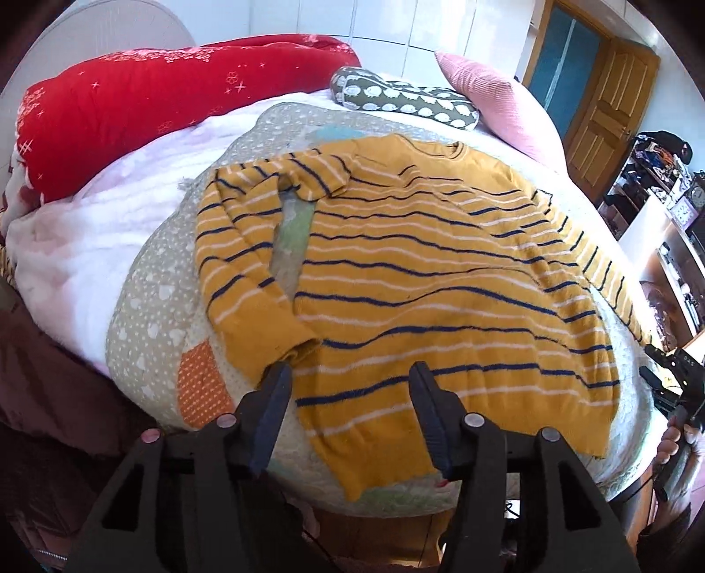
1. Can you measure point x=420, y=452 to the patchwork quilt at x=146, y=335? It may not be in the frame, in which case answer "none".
about 24 cm
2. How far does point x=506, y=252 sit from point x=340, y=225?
about 20 cm
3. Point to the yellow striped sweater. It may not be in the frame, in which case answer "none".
x=432, y=282
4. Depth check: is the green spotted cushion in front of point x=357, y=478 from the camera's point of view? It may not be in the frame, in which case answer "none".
no
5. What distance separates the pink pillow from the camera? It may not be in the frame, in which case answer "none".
about 44 cm
